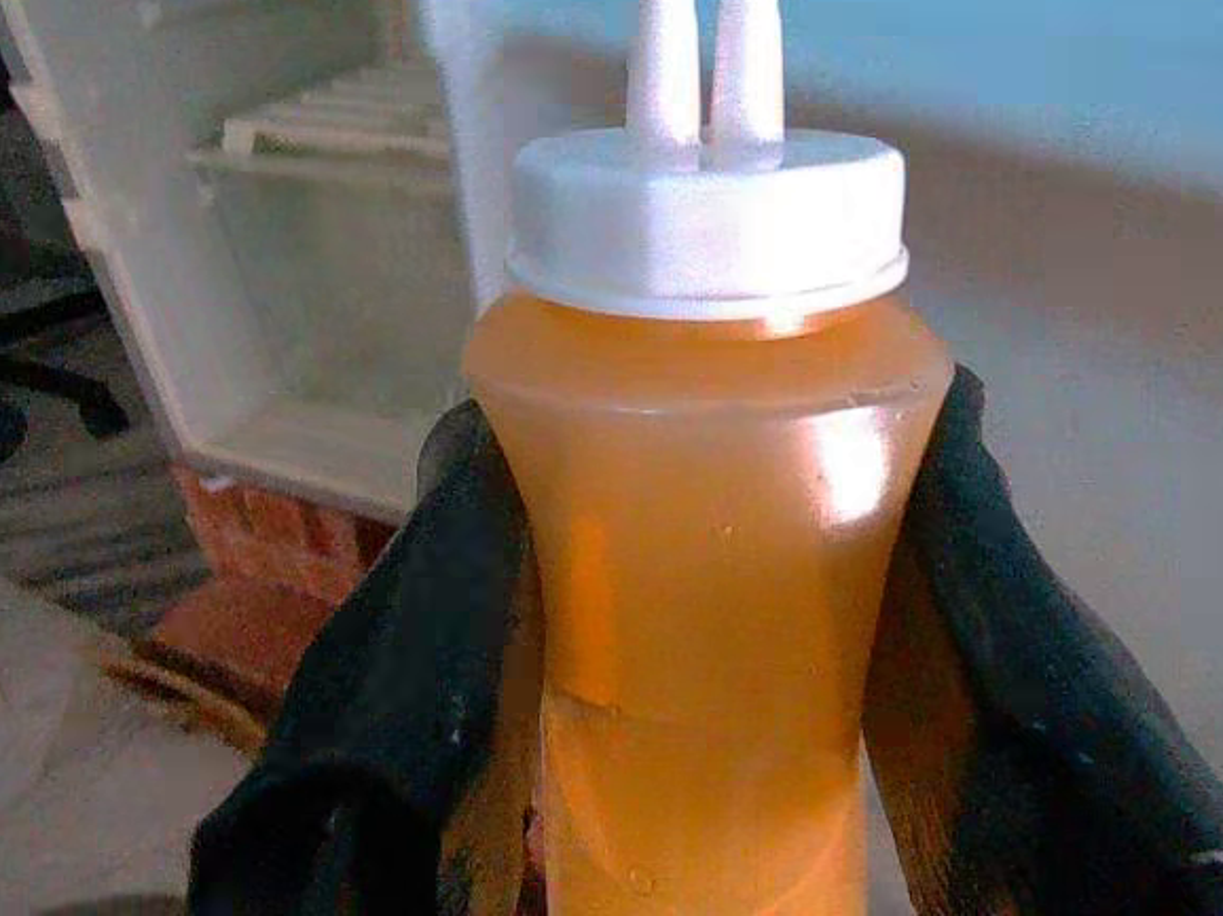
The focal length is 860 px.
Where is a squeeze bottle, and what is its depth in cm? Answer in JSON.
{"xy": [707, 386], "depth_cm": 6.3}
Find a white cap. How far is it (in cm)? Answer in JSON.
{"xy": [754, 223], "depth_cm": 6.1}
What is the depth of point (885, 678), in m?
0.08
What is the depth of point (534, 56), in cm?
25.7
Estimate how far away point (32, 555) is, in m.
0.94
